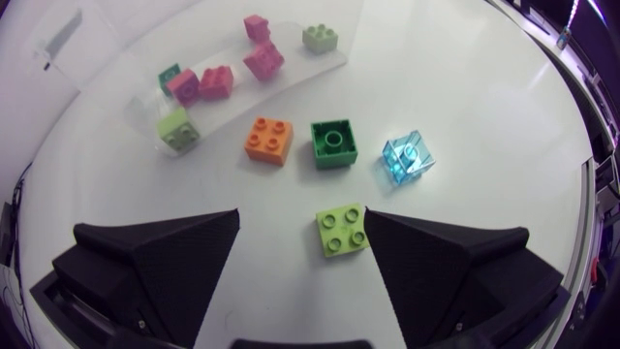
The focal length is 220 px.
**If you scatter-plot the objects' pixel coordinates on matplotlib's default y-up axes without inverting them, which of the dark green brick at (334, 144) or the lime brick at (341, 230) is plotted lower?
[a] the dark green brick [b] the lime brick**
[a] the dark green brick

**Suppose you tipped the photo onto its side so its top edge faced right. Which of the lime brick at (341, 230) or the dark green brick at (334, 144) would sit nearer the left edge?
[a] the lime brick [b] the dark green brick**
[a] the lime brick

